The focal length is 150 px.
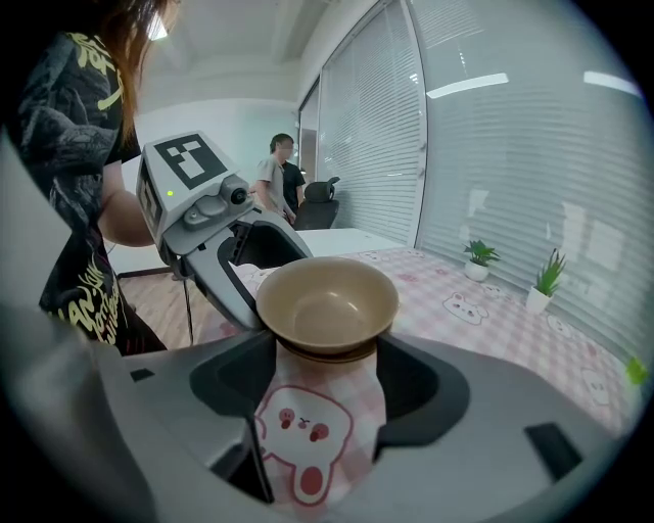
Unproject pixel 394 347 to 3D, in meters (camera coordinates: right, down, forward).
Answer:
(0.034, 0.045, 0.068)

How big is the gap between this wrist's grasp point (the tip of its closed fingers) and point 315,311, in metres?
0.041

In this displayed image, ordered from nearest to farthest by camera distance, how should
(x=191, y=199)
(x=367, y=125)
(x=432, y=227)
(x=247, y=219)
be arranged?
(x=191, y=199), (x=247, y=219), (x=432, y=227), (x=367, y=125)

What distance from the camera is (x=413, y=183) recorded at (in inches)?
20.02

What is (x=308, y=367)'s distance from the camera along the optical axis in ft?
0.434

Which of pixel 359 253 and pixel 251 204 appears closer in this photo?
pixel 251 204

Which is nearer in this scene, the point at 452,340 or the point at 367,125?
the point at 452,340

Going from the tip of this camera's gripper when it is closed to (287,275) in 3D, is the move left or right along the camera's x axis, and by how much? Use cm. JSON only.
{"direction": "left", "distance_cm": 3.2}

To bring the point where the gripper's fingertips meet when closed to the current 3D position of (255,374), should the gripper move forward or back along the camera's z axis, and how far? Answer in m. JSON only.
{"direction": "back", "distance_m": 0.046}

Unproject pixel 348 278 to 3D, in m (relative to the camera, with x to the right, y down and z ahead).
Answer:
(0.019, 0.018, 0.134)

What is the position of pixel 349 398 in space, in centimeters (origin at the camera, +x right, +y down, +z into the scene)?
(1.9, 11.9, 10.2)

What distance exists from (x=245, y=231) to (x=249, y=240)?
0.017 m

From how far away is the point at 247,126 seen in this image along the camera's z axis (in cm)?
156.3

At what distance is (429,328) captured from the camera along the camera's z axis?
7.00 inches

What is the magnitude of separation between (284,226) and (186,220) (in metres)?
0.104

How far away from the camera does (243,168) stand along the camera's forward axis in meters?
1.755

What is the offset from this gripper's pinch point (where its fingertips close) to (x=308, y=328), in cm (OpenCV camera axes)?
(-1.1, 1.1, 2.4)

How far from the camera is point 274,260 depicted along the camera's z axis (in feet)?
0.641

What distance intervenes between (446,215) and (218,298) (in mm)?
592

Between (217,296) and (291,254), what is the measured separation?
9.7 centimetres

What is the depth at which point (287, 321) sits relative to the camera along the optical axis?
5.25 inches

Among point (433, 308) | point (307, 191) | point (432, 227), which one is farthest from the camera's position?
point (307, 191)

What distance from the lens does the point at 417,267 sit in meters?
0.374

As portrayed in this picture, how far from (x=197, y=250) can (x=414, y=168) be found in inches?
26.46

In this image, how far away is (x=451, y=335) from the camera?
16.1 cm

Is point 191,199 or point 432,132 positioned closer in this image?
point 191,199

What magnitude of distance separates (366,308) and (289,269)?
0.081 meters
